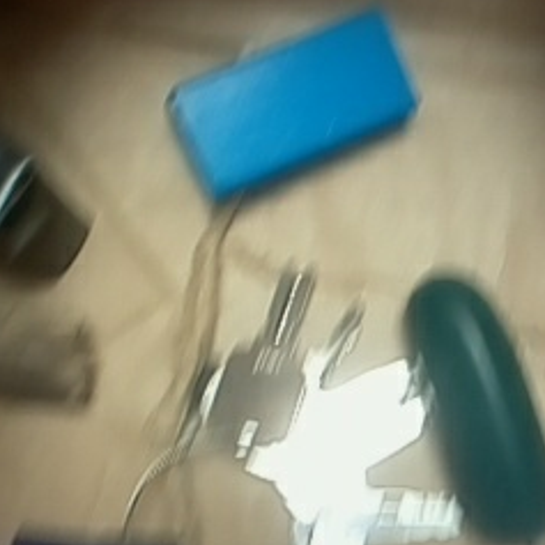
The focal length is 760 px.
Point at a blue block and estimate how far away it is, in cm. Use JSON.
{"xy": [261, 118], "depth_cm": 19.7}
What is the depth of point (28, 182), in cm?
17.1
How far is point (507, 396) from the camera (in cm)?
18.6
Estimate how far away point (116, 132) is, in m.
0.21
